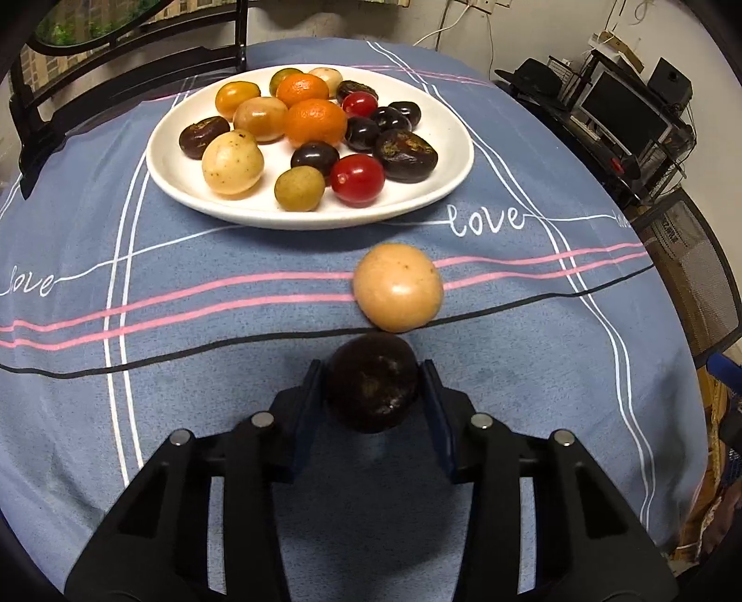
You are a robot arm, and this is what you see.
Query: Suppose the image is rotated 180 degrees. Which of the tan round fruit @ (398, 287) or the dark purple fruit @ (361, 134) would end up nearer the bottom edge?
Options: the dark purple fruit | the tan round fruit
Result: the dark purple fruit
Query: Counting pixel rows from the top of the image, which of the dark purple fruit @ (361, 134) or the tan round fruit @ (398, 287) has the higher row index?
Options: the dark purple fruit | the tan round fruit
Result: the tan round fruit
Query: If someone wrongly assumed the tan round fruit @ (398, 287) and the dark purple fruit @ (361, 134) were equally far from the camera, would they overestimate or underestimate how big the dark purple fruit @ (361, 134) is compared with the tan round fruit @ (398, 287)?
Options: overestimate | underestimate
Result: underestimate
